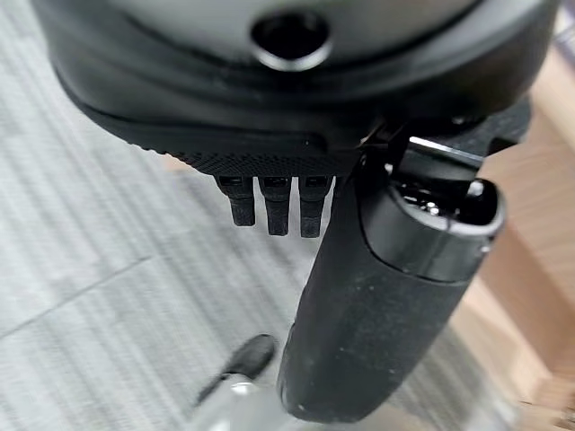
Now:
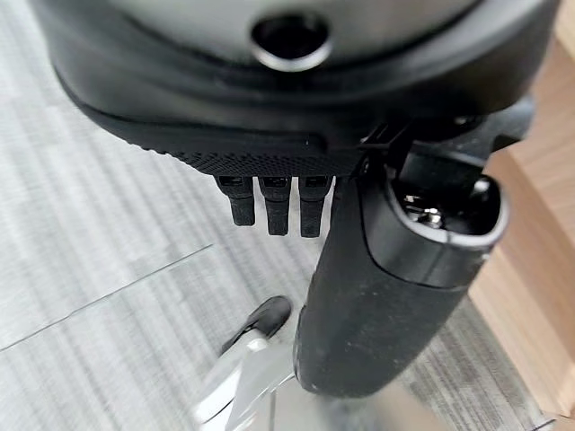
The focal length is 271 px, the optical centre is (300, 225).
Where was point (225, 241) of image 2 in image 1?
[166, 252]
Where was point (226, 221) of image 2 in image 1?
[167, 229]
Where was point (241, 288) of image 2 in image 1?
[186, 301]
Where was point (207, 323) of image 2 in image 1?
[147, 344]
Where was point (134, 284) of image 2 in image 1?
[59, 306]
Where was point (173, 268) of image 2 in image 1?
[105, 285]
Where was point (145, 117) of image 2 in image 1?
on the gripper
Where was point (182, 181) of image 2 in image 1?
[113, 188]
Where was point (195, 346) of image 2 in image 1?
[135, 371]
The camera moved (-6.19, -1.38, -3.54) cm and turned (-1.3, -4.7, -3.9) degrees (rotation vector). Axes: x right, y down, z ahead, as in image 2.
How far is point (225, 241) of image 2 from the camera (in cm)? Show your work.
Match in image 1: (166, 252)
Lens distortion: small
With the camera's turn undone = (166, 252) rotated by (1.3, 4.7, 3.9) degrees = (192, 237)
Parallax in x = 192 - 225 = -33 px
Pixels from centre = 192 - 300 = -108 px
Depth = (focal length × move right - pixels from centre × move ahead) / parallax = (271 × (-6.19) - (-108) × (-3.54)) / (-33) = (-1677.49 - 382.32) / (-33) = -2059.81 / (-33) = 62.4 cm
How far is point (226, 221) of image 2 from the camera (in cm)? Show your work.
Match in image 1: (167, 229)
Lens distortion: small
With the camera's turn undone = (167, 229) rotated by (1.3, 4.7, 3.9) degrees = (194, 215)
Parallax in x = 194 - 226 = -32 px
Pixels from centre = 194 - 300 = -106 px
Depth = (focal length × move right - pixels from centre × move ahead) / parallax = (271 × (-6.19) - (-106) × (-3.54)) / (-32) = (-1677.49 - 375.24) / (-32) = -2052.73 / (-32) = 64.1 cm
